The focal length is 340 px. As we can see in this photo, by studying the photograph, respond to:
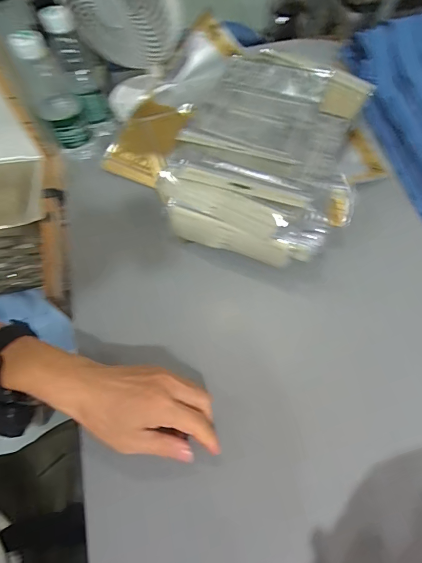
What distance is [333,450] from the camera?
1.251 ft

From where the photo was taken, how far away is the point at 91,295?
0.51 meters

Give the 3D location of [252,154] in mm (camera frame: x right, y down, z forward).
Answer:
(59, -174, 460)

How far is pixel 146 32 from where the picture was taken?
0.47 meters

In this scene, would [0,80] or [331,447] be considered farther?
[0,80]

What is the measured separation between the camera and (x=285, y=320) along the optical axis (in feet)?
1.52

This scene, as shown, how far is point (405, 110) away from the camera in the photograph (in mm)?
552

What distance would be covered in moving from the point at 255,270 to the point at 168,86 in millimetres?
384

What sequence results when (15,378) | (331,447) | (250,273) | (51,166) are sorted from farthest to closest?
(51,166)
(250,273)
(331,447)
(15,378)

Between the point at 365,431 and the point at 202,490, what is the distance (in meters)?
0.19

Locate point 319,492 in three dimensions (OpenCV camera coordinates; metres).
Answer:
(0.118, 0.225, 0.359)

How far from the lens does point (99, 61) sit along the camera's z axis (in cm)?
52.7

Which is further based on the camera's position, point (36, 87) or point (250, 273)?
point (36, 87)

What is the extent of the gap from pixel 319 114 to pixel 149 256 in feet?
1.14

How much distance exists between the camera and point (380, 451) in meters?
0.37

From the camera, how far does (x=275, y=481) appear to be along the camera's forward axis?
0.37 m

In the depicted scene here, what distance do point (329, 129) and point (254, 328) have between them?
1.098ft

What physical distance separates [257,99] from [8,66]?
1.180 feet

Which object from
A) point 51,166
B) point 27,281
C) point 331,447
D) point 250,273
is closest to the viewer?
point 331,447

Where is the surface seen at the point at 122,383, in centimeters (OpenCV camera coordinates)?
(-8.2, 9.7, 34.0)

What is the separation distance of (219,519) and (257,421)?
0.349ft

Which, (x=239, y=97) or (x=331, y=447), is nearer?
(x=331, y=447)

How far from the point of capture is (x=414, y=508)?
334 mm
